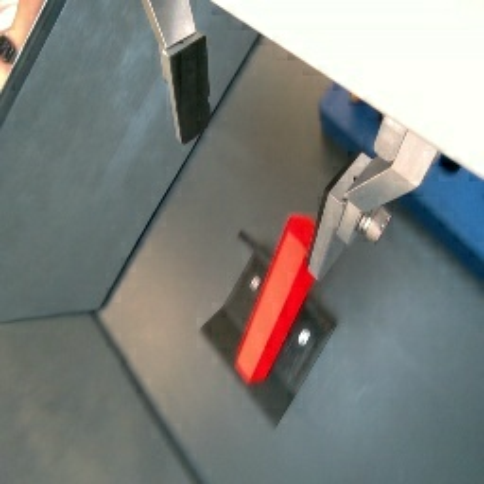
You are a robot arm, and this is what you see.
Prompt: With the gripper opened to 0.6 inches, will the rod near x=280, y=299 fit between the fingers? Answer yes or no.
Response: No.

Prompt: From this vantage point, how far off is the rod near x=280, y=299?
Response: 27 centimetres.

